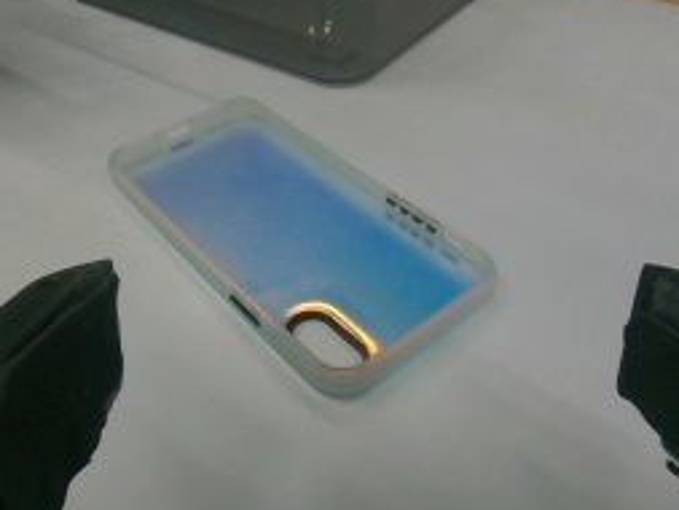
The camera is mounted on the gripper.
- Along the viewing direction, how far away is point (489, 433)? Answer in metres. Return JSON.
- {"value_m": 0.160}
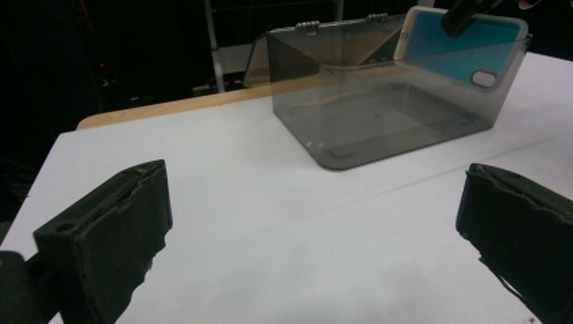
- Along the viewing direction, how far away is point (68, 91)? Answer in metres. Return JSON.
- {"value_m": 1.227}
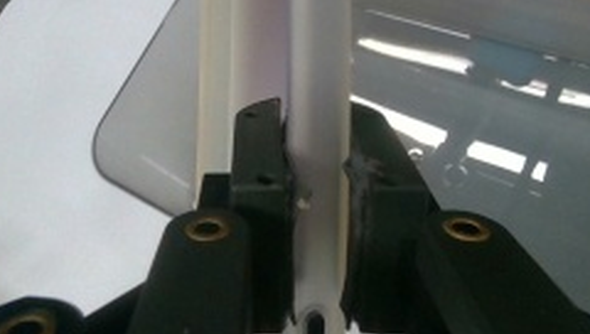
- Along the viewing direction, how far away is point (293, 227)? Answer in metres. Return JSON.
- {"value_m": 0.085}
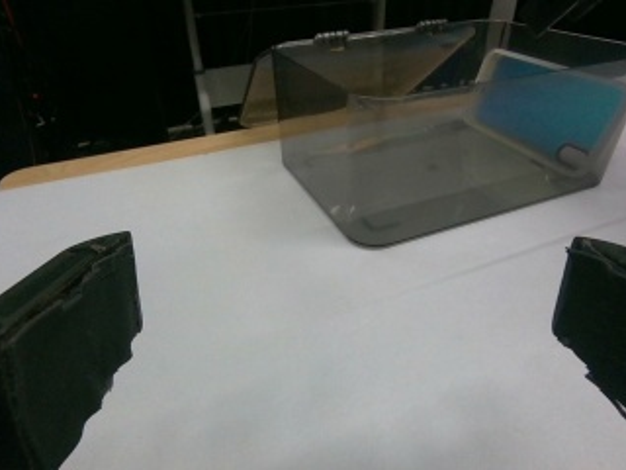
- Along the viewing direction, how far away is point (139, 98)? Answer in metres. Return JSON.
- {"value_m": 1.542}
